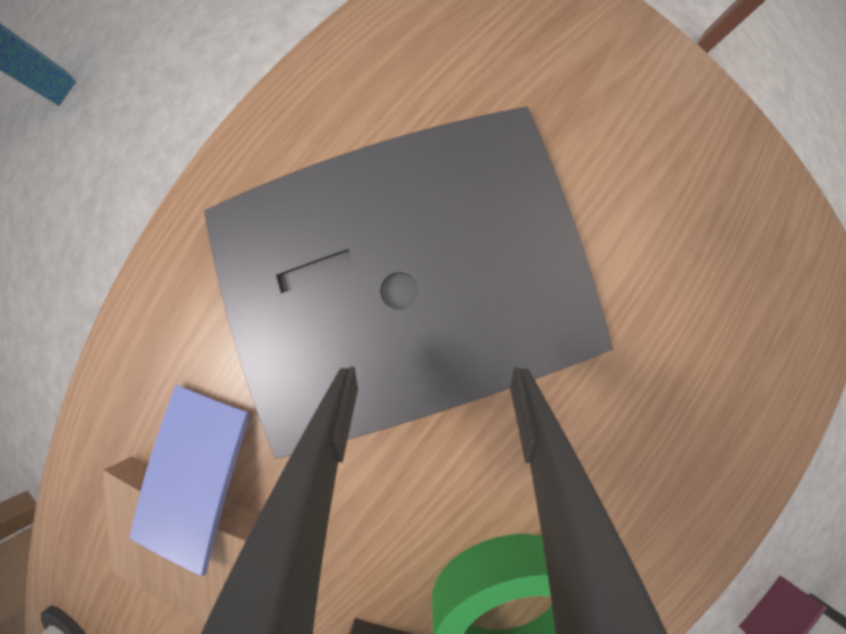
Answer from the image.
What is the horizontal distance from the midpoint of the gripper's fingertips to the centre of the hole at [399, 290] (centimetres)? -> 4.3
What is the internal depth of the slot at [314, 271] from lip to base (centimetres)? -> 0.7
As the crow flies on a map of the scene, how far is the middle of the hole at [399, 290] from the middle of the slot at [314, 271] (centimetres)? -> 4.9
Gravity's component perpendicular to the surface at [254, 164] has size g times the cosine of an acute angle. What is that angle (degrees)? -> 0
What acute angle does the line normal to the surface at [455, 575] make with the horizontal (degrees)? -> 0
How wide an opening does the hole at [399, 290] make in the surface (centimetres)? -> 2.1
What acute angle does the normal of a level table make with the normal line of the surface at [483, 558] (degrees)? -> 90
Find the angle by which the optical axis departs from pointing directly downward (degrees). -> 0
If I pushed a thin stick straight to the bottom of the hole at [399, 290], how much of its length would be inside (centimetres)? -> 0.8
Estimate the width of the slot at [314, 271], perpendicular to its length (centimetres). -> 1.2
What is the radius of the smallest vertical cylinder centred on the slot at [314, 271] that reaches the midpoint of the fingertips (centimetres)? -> 8.3
